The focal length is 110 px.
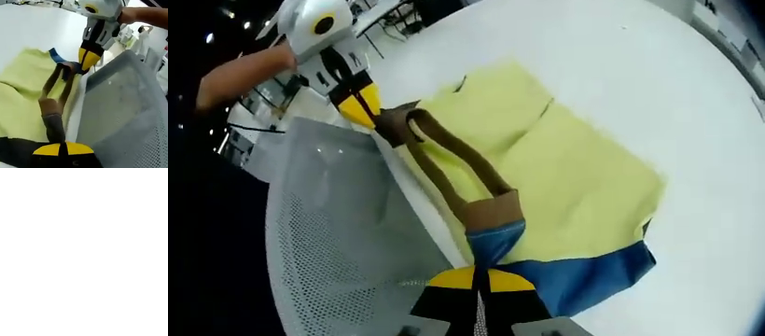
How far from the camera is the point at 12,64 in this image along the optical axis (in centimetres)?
27.6

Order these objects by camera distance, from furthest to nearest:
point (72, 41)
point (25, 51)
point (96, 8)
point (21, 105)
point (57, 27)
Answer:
1. point (57, 27)
2. point (72, 41)
3. point (25, 51)
4. point (21, 105)
5. point (96, 8)

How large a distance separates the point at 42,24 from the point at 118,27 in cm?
57.1

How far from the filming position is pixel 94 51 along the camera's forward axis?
0.785ft

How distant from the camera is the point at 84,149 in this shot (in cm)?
8.7

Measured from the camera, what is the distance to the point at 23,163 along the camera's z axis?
130 mm

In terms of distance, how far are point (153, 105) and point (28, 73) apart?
0.30 m

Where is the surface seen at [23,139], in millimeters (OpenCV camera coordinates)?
(-100, 96, 157)

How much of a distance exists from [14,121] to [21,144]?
48 mm

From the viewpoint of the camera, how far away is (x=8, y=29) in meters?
0.42

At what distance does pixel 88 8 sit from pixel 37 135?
26.4 centimetres

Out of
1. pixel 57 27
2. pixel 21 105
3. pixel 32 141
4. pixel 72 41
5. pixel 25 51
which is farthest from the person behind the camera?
pixel 57 27

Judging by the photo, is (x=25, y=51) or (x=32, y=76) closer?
(x=32, y=76)

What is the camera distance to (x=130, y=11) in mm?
228

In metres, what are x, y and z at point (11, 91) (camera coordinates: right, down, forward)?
(-0.160, 0.016, 0.214)

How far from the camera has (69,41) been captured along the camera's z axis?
1.778 feet

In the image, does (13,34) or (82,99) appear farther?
(13,34)

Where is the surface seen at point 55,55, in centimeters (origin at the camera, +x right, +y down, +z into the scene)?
(-9.2, -9.3, 35.4)

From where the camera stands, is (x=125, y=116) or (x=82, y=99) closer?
(x=125, y=116)

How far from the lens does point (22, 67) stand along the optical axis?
0.926 feet

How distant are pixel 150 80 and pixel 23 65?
0.33 m

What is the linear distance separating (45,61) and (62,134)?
275 millimetres

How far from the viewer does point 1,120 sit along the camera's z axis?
6.36 inches
